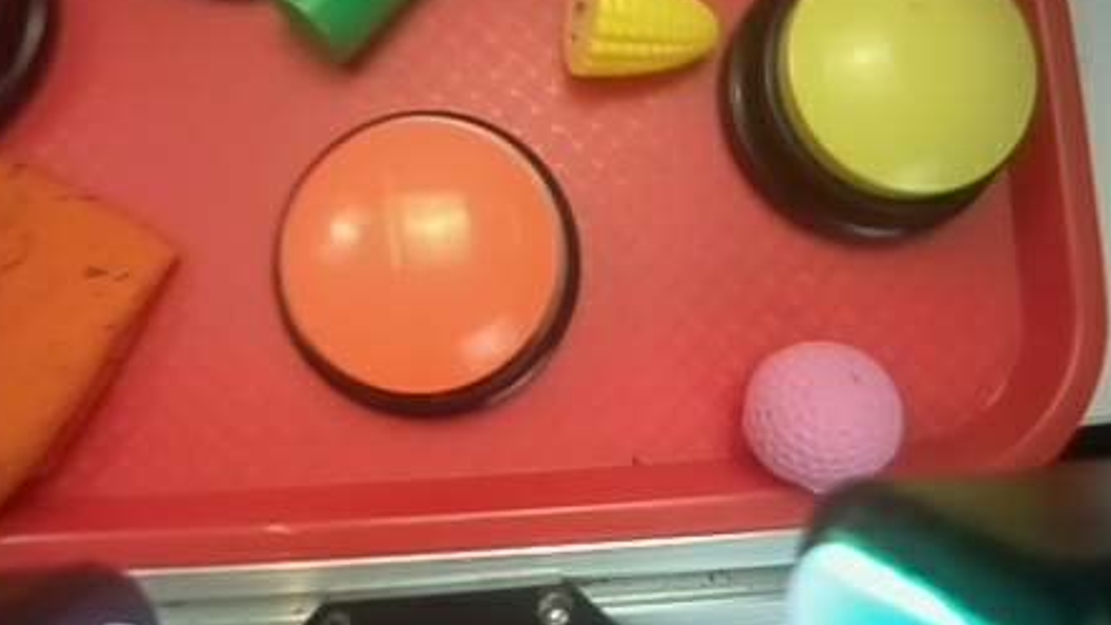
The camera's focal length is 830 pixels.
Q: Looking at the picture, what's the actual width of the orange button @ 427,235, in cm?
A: about 7.8 centimeters
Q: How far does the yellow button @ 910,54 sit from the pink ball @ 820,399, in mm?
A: about 95 millimeters
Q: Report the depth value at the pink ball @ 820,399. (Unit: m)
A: about 0.209 meters
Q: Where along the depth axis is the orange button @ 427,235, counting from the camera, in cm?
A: about 21.4 centimeters
